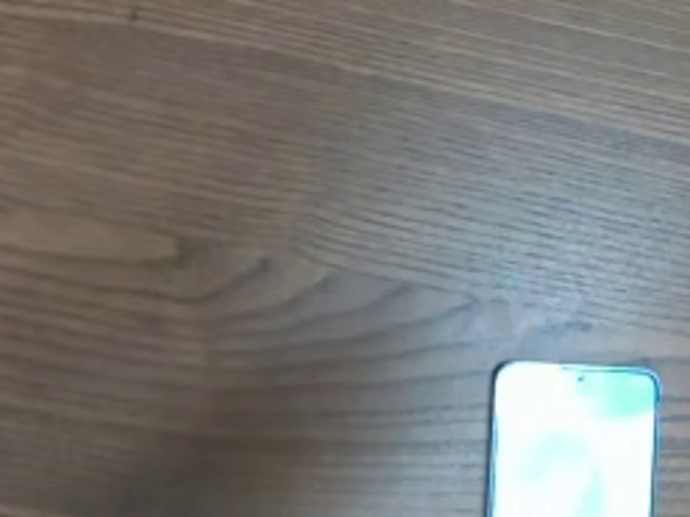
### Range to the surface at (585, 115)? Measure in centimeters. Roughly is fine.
approx. 41 cm

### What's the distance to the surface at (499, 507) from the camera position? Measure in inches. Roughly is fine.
approx. 15 in

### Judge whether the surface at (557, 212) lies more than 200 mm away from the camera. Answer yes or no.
yes

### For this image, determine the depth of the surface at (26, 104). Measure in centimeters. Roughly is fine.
approx. 41 cm

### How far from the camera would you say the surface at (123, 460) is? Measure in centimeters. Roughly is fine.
approx. 40 cm

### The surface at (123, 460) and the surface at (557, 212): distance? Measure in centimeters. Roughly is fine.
approx. 22 cm

